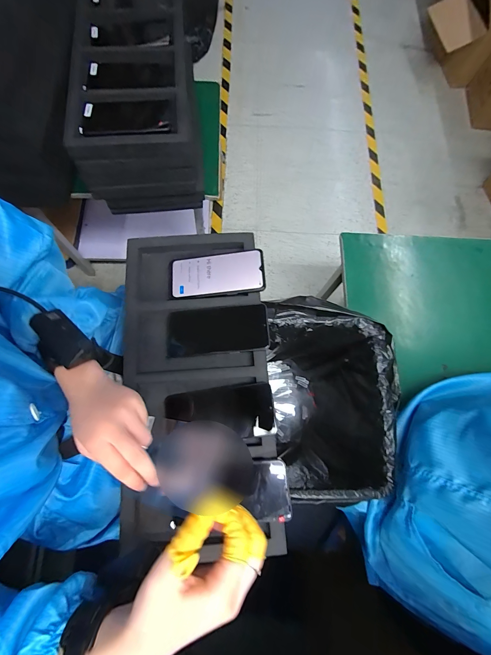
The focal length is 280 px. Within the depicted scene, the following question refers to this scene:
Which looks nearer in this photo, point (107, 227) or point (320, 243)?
point (107, 227)

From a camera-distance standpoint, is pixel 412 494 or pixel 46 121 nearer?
pixel 412 494

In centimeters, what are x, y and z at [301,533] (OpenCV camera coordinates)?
(19.0, 71.9, 96.5)

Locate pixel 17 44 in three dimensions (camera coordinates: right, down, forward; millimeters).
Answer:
(-403, -497, 483)

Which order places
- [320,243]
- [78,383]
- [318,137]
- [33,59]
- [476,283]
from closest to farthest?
[78,383]
[33,59]
[476,283]
[320,243]
[318,137]

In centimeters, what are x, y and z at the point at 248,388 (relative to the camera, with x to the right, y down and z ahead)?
(0.2, 9.5, 42.8)

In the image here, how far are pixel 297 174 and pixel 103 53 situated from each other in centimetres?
97.1

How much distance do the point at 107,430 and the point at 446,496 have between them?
0.443m

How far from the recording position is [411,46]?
158.6 centimetres

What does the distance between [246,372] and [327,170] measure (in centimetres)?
131.0

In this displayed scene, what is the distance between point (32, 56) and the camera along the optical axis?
50.1cm

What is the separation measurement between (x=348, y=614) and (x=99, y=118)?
134.5 centimetres

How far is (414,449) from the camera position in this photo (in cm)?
45.8

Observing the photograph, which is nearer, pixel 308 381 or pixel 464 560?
pixel 464 560

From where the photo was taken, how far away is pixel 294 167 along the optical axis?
1372 mm

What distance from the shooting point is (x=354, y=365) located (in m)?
0.574

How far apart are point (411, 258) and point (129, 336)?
2.173ft

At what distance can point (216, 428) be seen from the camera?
41.0 centimetres

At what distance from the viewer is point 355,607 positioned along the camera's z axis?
782 millimetres

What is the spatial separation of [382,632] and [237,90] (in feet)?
7.146

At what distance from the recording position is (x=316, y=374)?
2.545ft

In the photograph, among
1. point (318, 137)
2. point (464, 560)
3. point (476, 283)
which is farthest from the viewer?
point (318, 137)

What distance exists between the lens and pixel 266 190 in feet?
4.377
